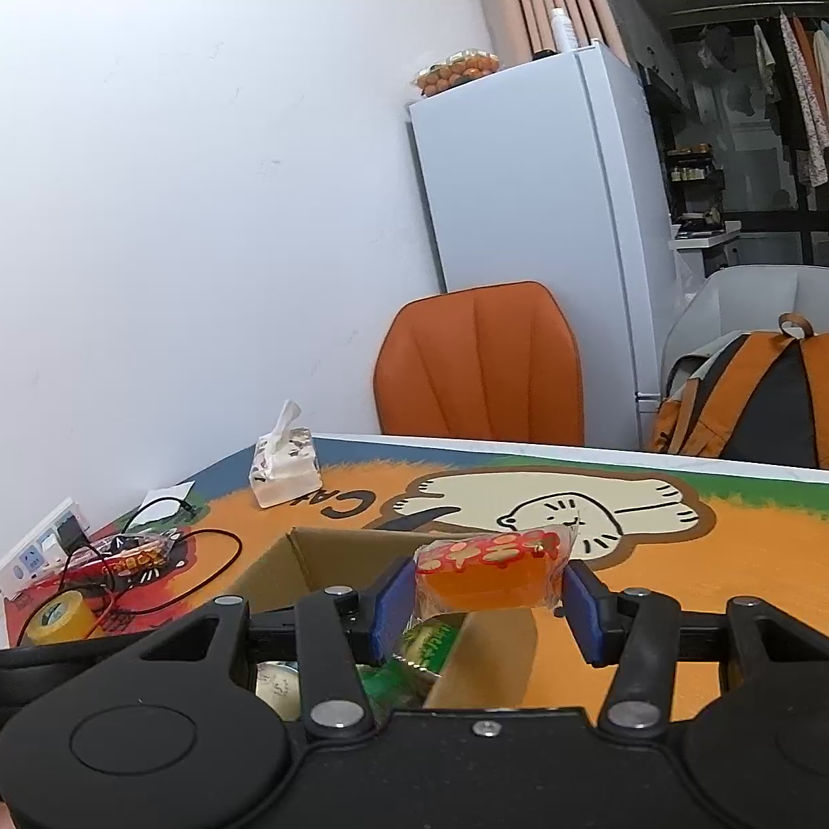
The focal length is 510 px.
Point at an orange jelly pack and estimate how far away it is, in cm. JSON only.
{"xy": [486, 577], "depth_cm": 13.3}
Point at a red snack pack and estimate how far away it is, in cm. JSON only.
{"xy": [133, 560], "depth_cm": 48.6}
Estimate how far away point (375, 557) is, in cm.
29.9
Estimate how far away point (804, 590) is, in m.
0.30
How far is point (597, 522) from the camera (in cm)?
44.7
